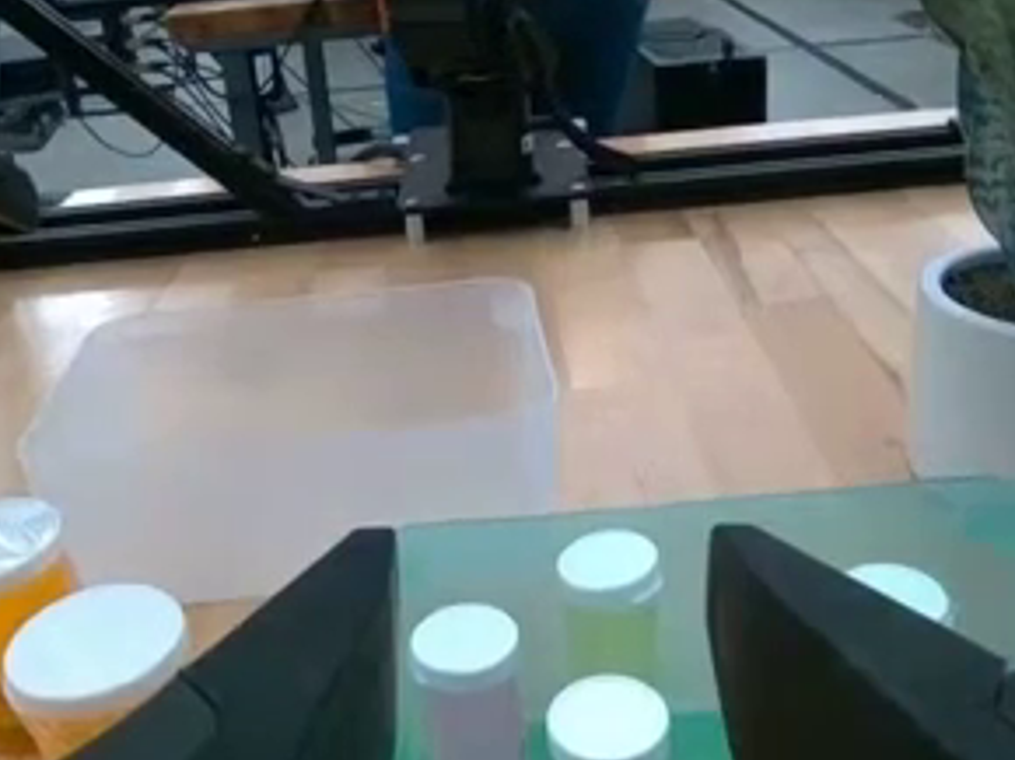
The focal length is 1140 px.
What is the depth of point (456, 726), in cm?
26.1
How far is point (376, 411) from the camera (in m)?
0.503
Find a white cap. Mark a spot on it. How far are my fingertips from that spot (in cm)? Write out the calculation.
Where the fingertips would meet: pixel (566, 586), depth ≈ 10.9 cm
White cap: pixel (99, 649), depth ≈ 27.3 cm
Forward = object depth − fingertip depth = 27.3 − 10.9 = 16.4 cm
Right of the fingertips ≈ -9.6 cm
Down from the fingertips ≈ 4.3 cm
Distance = √(forward² + right² + down²) = √(16.4² + (-9.6)² + 4.3²) = 19.5 cm
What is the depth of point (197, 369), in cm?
49.8
